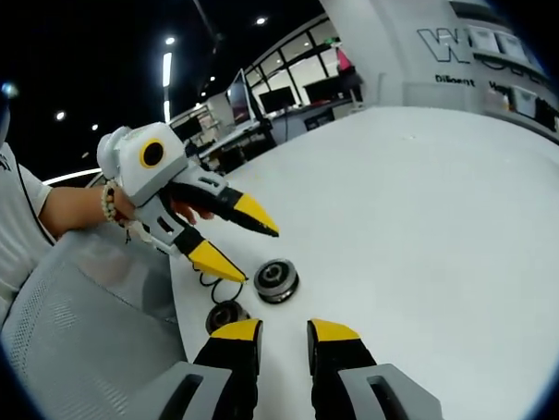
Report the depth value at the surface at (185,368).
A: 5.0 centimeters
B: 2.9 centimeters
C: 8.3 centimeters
A
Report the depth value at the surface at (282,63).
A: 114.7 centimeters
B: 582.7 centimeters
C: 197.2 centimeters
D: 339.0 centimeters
D
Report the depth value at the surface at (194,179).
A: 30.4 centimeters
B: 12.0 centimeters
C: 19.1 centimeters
C
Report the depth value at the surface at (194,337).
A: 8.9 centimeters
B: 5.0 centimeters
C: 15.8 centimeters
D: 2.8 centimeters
C
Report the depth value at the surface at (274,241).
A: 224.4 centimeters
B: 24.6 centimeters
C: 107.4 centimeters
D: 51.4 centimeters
B
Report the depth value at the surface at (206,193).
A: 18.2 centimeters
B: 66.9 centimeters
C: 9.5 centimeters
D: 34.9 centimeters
A
